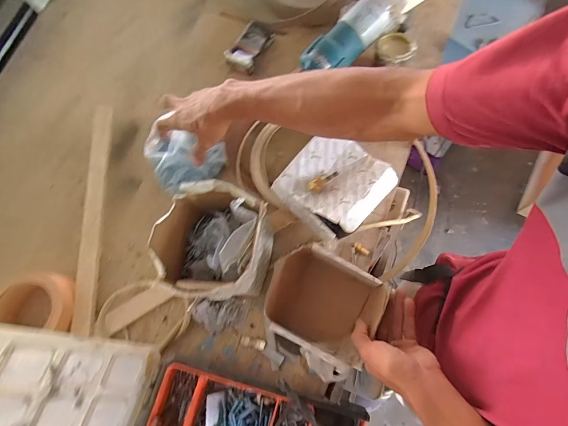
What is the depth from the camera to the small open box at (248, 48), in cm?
66.5
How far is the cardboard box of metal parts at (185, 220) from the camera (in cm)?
50.2
